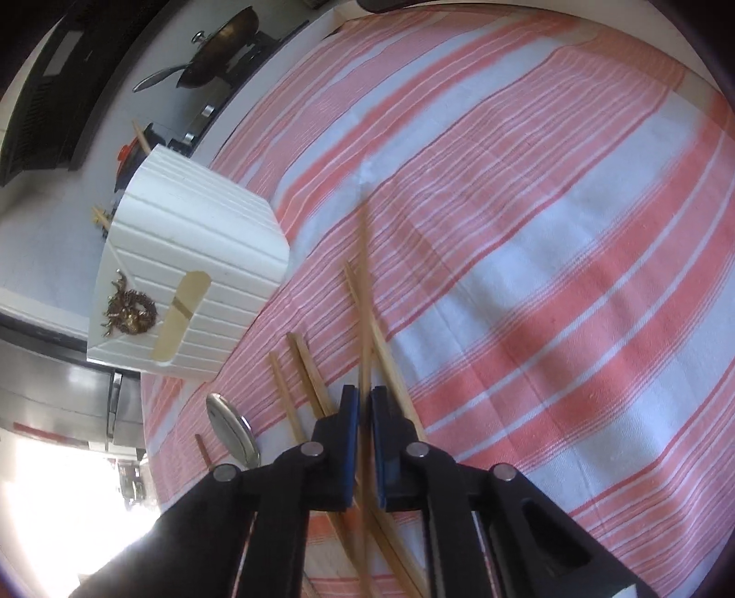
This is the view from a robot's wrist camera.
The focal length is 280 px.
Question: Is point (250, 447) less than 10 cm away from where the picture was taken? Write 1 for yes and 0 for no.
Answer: 0

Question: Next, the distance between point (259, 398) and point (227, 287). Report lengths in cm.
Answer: 7.8 cm

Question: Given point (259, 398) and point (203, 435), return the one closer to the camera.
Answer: point (259, 398)

